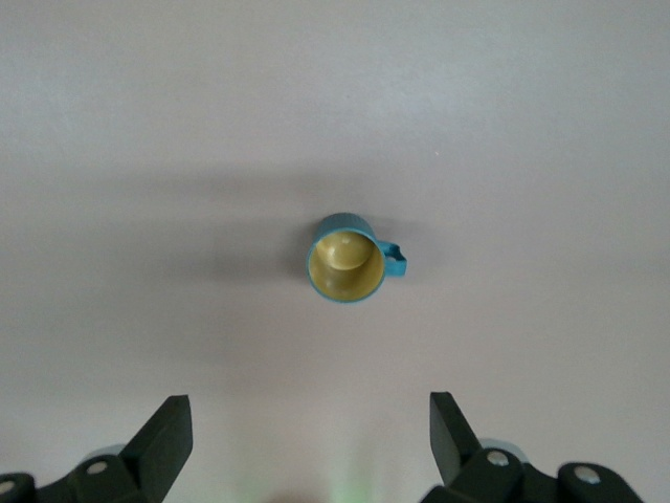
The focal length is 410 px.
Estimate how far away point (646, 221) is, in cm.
48.6
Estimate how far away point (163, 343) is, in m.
0.546
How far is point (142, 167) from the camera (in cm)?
47.7
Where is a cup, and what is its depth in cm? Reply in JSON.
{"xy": [350, 262], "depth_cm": 49.0}
